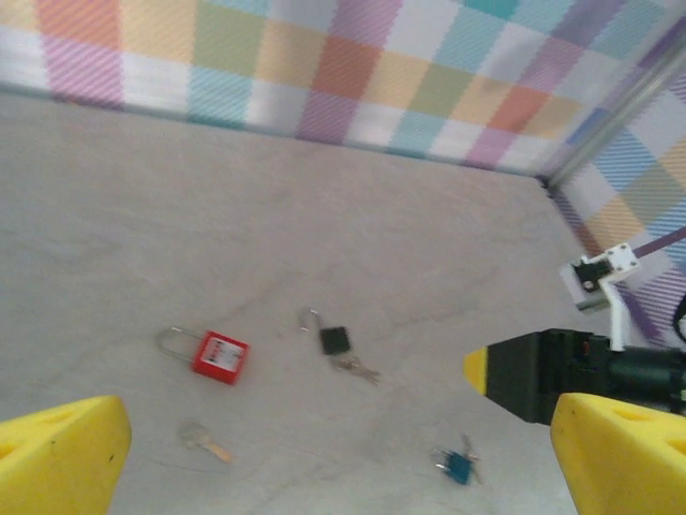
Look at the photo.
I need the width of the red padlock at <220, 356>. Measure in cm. 3.8 centimetres.
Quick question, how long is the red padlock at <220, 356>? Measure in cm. 9.1 centimetres.
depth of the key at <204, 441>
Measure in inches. 14.8 inches.
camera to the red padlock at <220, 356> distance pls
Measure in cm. 40.8 centimetres.
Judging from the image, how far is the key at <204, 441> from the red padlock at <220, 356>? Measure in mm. 76 millimetres.
